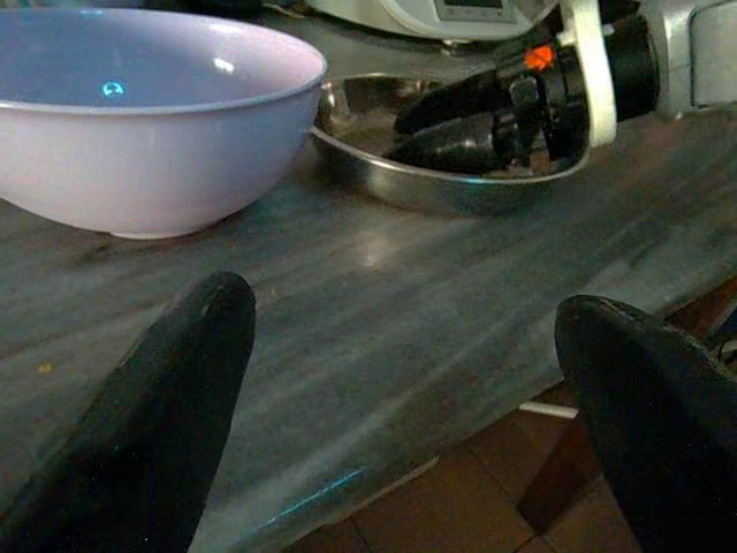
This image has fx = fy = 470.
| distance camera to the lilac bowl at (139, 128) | 133 millimeters |
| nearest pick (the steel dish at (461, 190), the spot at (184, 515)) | The spot at (184, 515) |
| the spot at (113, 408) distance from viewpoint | 60 millimeters |
